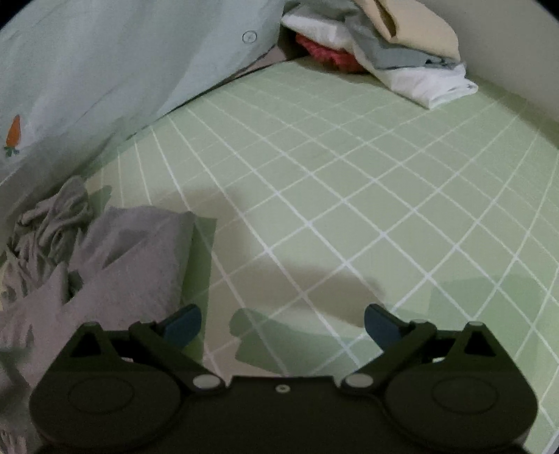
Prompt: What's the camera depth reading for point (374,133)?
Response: 0.259 metres

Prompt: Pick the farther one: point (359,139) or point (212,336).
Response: Point (359,139)

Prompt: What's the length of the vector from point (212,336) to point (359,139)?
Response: 0.234 metres

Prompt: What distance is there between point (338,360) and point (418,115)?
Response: 0.296 metres

